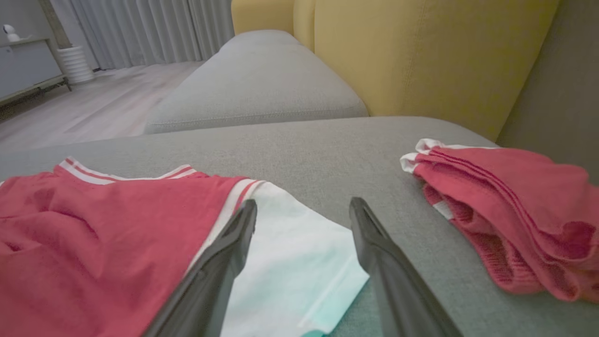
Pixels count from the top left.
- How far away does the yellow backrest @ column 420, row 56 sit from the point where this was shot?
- The yellow backrest @ column 420, row 56 appears at a camera distance of 448mm.
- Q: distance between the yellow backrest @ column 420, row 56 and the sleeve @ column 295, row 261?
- The distance from the yellow backrest @ column 420, row 56 to the sleeve @ column 295, row 261 is 488mm.
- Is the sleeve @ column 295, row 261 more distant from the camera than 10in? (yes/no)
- No.
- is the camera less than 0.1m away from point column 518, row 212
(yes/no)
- No.
